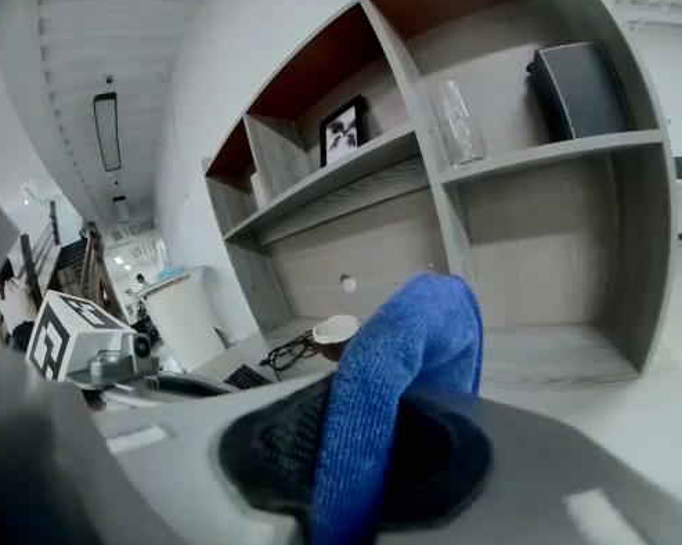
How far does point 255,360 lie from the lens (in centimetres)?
52.2

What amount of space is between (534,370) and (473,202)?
0.895ft

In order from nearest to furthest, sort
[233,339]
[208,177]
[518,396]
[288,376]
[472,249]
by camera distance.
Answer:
[518,396] → [472,249] → [288,376] → [208,177] → [233,339]

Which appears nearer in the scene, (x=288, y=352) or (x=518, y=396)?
(x=518, y=396)

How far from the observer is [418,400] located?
0.07 meters

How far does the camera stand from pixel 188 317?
1094mm

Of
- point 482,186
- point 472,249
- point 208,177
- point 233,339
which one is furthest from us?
point 233,339

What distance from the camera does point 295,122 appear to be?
0.45m

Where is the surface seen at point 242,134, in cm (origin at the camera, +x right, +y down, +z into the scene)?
(-24.5, -33.1, 43.6)

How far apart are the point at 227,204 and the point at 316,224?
331mm

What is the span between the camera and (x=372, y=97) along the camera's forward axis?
32.3cm

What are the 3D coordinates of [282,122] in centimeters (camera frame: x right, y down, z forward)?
(-14.3, -35.1, 42.6)

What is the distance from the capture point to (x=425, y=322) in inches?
3.33

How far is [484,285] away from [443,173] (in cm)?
23.4

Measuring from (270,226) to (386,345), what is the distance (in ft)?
2.04

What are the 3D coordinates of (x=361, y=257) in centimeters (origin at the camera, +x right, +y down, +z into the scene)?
(4.8, -3.4, 48.0)

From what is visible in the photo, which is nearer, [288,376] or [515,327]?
[515,327]

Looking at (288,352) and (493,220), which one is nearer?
(493,220)

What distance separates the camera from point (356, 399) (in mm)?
68

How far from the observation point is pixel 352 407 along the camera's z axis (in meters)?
0.07

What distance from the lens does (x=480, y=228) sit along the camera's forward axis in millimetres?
296

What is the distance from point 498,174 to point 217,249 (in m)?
1.37

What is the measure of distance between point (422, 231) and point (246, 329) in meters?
1.37
